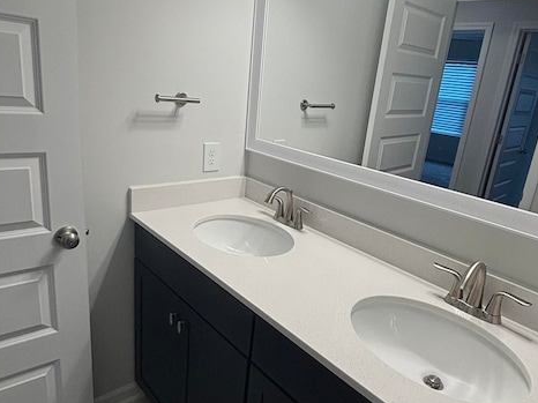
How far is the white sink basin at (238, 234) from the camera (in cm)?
162.0
